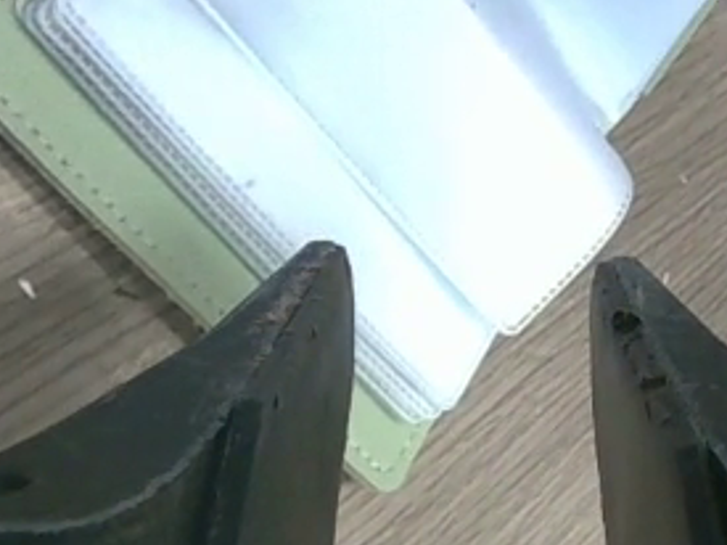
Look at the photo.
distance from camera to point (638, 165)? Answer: 9.8 inches
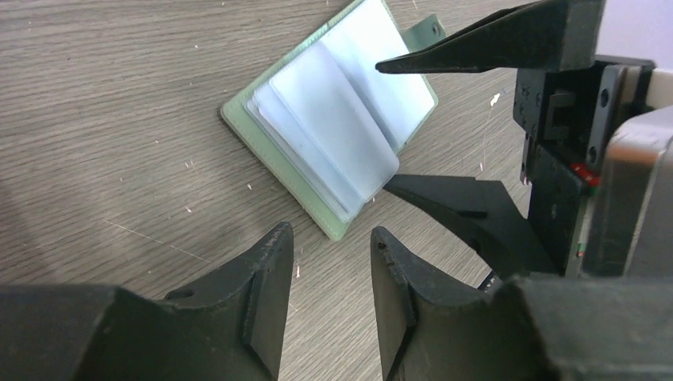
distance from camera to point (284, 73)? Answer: 7.8 inches
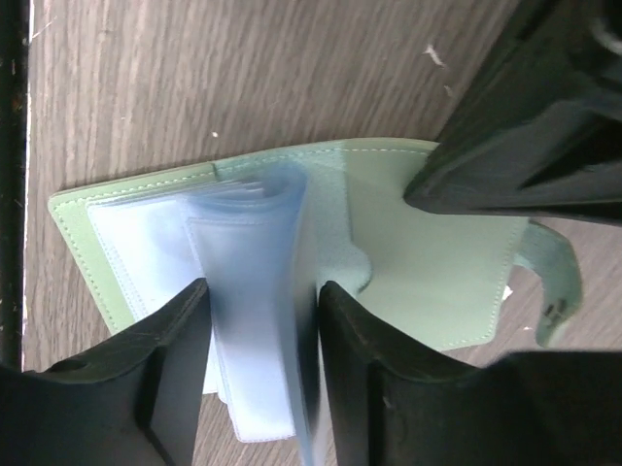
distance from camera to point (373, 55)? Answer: 5.1 inches
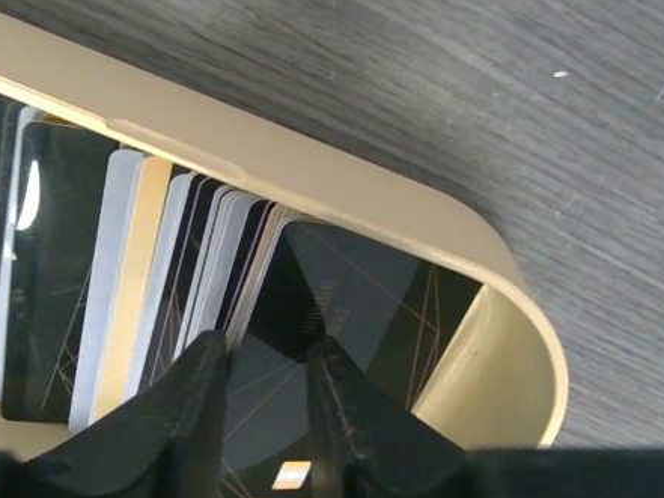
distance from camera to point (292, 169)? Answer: 5.2 inches
